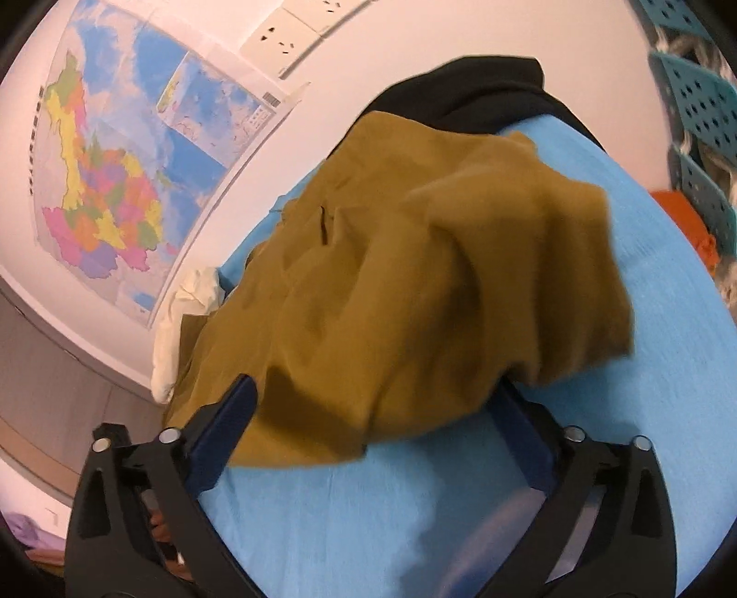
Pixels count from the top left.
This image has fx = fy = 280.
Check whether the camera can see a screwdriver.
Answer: no
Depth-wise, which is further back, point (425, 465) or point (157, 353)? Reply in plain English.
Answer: Point (157, 353), I'd say.
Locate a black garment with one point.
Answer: (465, 97)
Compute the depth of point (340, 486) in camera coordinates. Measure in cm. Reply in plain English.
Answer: Approximately 13.4 cm.
